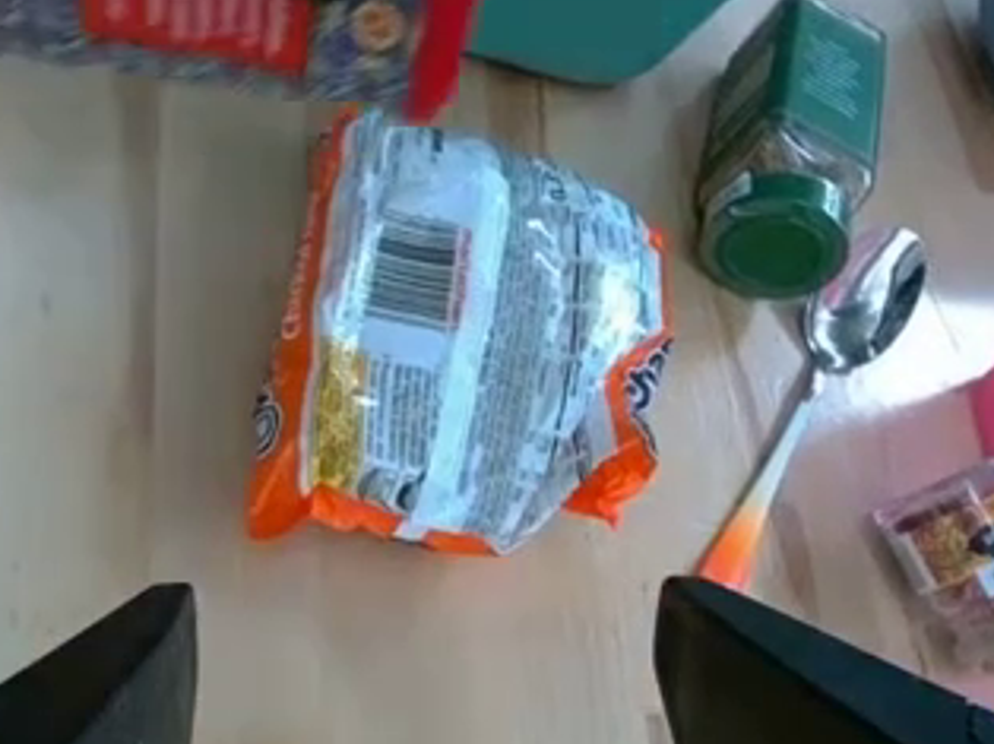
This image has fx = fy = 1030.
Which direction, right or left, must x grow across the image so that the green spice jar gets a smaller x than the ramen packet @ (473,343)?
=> Left
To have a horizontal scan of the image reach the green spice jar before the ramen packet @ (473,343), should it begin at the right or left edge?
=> Right
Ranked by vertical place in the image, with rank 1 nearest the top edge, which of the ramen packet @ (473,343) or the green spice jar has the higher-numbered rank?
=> The ramen packet
